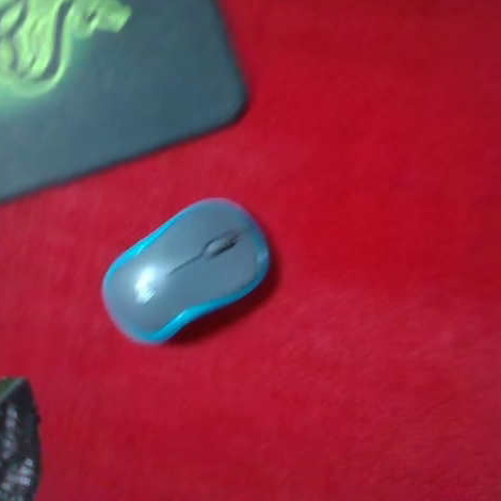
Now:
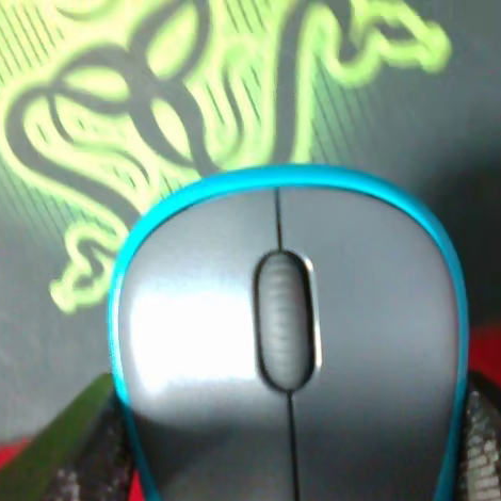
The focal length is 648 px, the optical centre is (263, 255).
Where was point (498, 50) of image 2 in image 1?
[148, 26]
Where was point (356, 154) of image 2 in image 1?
[87, 71]
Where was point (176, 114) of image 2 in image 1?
[7, 50]
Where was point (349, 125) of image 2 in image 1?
[84, 57]
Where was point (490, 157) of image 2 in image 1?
[146, 74]
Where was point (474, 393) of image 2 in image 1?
on the gripper
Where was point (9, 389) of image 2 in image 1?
out of view
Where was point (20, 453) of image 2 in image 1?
on the gripper
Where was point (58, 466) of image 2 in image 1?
on the gripper
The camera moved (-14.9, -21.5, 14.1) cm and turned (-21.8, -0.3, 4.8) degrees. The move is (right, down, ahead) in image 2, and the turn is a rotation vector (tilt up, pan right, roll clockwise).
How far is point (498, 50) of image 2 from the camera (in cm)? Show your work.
In image 1: (148, 26)
Lens distortion: small
Corrected for the turn = (148, 26) rotated by (21.8, 0.3, -4.8) degrees = (88, -298)
Disparity in x = 88 - 498 = -410 px
Pixels from centre = 88 - 263 = -175 px
Depth = (focal length · move right - pixels from centre · move ahead) / disparity = (648 · (-14.9) - (-175) · 14.1) / (-410) = (-9655.2 - (-2467.5)) / (-410) = -7187.7 / (-410) = 17.5 cm
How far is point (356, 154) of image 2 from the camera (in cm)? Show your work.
In image 1: (87, 71)
Lens distortion: small
Corrected for the turn = (87, 71) rotated by (21.8, 0.3, -4.8) degrees = (25, -223)
Disparity in y = -223 - 154 = -377 px
Pixels from centre = -223 - 255 = -478 px
Depth = (focal length · move down - pixels from centre · move ahead) / disparity = (648 · (-21.5) - (-478) · 14.1) / (-377) = (-13932 - (-6739.8)) / (-377) = -7192.2 / (-377) = 19.1 cm
